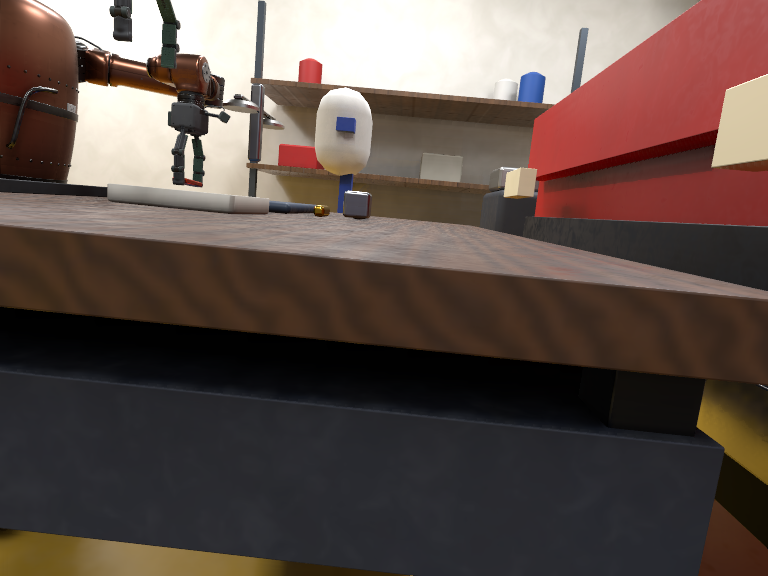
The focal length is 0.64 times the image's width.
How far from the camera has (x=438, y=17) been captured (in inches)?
210.66

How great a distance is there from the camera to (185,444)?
405mm

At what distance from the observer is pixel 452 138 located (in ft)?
18.148

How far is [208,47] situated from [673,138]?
5.619 m

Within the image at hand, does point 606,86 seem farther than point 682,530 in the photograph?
Yes

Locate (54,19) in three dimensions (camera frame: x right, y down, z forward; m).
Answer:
(-0.782, -0.637, 1.193)

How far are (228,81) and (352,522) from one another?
5942 mm

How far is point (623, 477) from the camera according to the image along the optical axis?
0.393 metres

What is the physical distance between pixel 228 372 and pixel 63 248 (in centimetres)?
16.4

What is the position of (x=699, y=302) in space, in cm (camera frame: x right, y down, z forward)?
(21.3, 1.0, 34.0)

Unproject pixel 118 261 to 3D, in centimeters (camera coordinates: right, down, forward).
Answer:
(-18.7, -1.9, 35.3)

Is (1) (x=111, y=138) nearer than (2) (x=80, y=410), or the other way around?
(2) (x=80, y=410)

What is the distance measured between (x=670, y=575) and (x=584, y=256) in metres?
0.361

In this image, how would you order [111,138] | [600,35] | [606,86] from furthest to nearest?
[111,138] → [600,35] → [606,86]

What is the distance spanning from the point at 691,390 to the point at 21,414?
536 mm

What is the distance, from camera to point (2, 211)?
47.0 cm

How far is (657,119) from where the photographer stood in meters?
1.121

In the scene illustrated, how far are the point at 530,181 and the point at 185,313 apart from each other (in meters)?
1.665

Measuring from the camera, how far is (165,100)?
560.3cm

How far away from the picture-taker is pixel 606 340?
1.138 ft

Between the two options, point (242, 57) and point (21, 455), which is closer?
point (21, 455)

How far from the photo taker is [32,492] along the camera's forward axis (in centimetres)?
41.7

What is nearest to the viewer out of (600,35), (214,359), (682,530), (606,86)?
(682,530)
